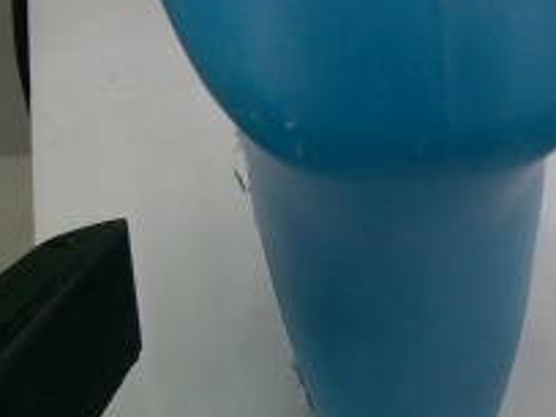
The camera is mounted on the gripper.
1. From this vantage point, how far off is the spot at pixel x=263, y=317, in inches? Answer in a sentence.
In camera coordinates, the spot at pixel x=263, y=317 has a depth of 8 in.
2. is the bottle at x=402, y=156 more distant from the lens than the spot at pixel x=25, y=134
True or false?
False.
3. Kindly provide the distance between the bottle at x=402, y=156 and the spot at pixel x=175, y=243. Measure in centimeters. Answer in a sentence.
The estimated distance from the spot at pixel x=175, y=243 to the bottle at x=402, y=156 is 19 cm.
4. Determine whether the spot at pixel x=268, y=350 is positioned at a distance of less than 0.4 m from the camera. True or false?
True.
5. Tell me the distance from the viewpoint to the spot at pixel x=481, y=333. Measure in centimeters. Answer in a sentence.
The camera is separated from the spot at pixel x=481, y=333 by 8 cm.
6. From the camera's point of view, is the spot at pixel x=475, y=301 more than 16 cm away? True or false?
False.
